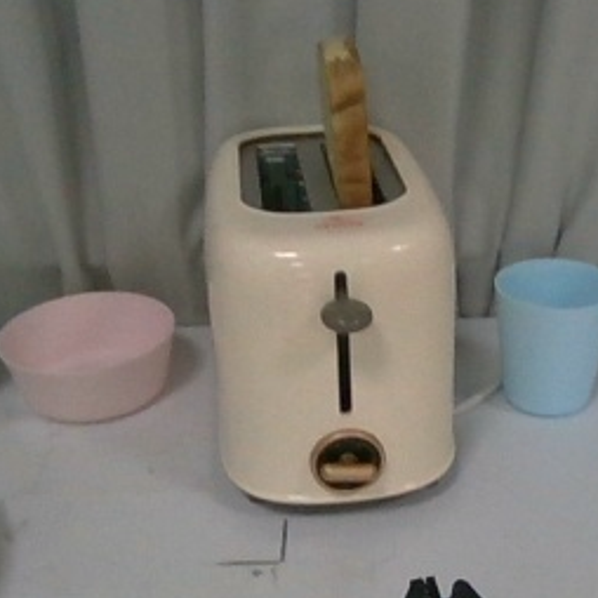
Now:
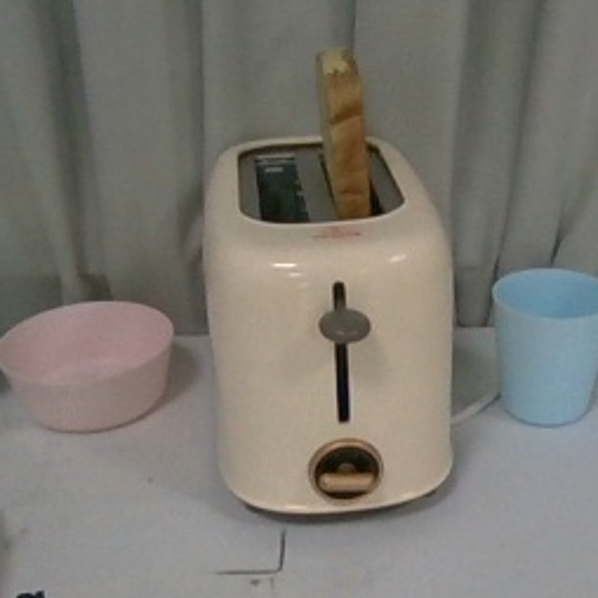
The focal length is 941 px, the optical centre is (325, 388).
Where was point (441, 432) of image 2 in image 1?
[444, 422]
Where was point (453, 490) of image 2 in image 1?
[455, 481]
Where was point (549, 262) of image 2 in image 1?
[552, 252]
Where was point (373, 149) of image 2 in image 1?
[375, 138]
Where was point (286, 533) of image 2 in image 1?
[287, 524]
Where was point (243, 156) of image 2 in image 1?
[244, 146]
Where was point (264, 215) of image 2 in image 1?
[266, 204]
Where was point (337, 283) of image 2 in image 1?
[339, 273]
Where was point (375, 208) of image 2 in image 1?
[377, 197]
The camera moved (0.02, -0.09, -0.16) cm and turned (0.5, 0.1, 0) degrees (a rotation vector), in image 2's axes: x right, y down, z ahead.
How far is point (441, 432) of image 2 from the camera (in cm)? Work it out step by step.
In image 1: (444, 422)
Lens distortion: small
Corrected for the turn = (444, 422) rotated by (-0.5, -0.1, 0) degrees = (442, 430)
Shift in y = 430 - 432 = -2 px, too small to triangulate
Depth ≈ 51.3 cm
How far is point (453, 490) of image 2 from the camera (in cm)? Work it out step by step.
In image 1: (455, 481)
Lens distortion: small
Corrected for the turn = (455, 481) rotated by (-0.5, -0.1, 0) degrees = (453, 489)
Shift in y = 489 - 490 = -1 px, too small to triangulate
Depth ≈ 54.7 cm
